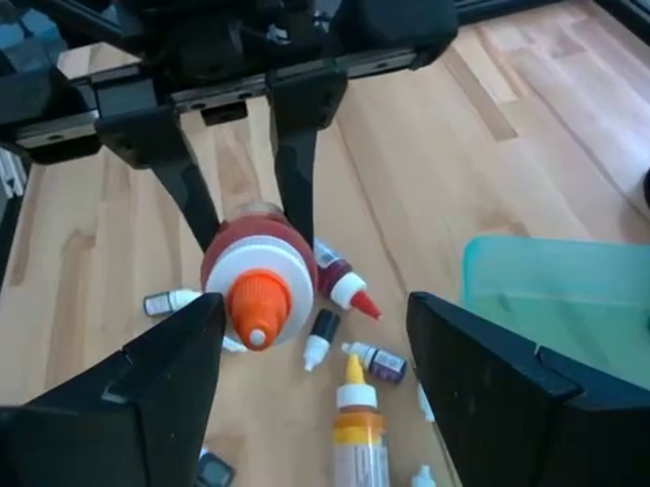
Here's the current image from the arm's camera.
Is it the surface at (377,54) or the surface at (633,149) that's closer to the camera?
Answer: The surface at (377,54)
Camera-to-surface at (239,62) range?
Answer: 166 millimetres
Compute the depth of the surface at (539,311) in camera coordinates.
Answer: 353 millimetres
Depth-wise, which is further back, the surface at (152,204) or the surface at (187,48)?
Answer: The surface at (152,204)
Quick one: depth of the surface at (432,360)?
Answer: 99 millimetres
